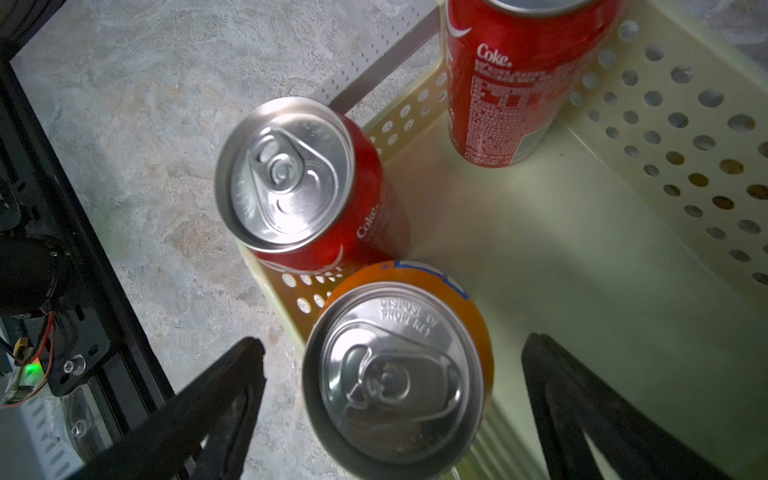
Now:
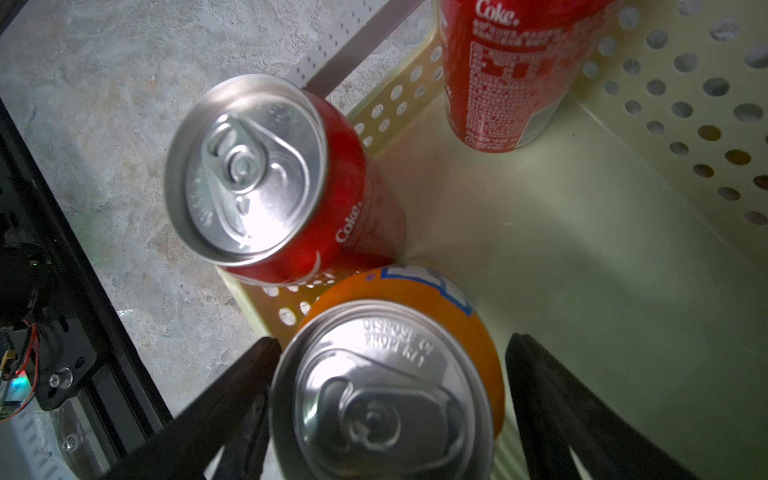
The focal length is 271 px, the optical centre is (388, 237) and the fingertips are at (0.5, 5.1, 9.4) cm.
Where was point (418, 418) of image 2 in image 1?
[424, 377]
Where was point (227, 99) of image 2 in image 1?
[270, 115]
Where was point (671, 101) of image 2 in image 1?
[643, 129]
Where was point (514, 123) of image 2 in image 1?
[508, 142]
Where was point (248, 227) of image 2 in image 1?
[284, 224]
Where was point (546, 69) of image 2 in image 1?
[534, 100]
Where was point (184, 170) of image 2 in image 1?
[229, 172]
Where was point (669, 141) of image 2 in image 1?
[643, 164]
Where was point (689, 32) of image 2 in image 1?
[655, 74]
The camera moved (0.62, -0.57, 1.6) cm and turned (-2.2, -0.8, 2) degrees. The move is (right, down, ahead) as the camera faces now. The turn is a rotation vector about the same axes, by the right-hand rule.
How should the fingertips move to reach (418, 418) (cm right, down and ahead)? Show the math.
Match in image 1: (424, 377)
Lens distortion: small
With the camera's turn undone = (424, 377) rotated by (2.2, 0.8, -2) degrees = (432, 363)
Disparity in y = 363 − 418 = -55 px
Pixels from centre = 363 − 237 = 126 px
Depth = (focal length × move down − pixels from centre × move ahead) / disparity = (271 × (-0.57) − 126 × 1.6) / (-55) = (-154.47 − 201.6) / (-55) = -356.07 / (-55) = 6.5 cm
Right of the camera ≈ 0.7 cm
Down from the camera ≈ 4.1 cm
Offset = (right, down, depth) − fingertips = (0.7, 4.1, 6.5) − (0.5, 5.1, 9.4) = (0.2, -1.0, -2.9) cm
If I closed now, would that point be between the fingertips? no
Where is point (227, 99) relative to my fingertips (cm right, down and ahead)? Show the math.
Match in image 1: (270, 115)
Lens distortion: small
With the camera's turn undone = (270, 115) rotated by (2.2, 0.8, -2) degrees = (268, 107)
Disparity in x = 268 − 227 = 41 px
Pixels from centre = 268 − 388 = -120 px
Depth = (focal length × move right − pixels from centre × move ahead) / disparity = (271 × 0.62 − (-120) × 1.6) / 41 = (168.02 − (-192)) / 41 = 360.02 / 41 = 8.8 cm
Right of the camera ≈ -5.2 cm
Down from the camera ≈ -4.2 cm
Offset = (right, down, depth) − fingertips = (-5.2, -4.2, 8.8) − (0.5, 5.1, 9.4) = (-5.7, -9.3, -0.6) cm
If I closed now, would that point be between the fingertips? no
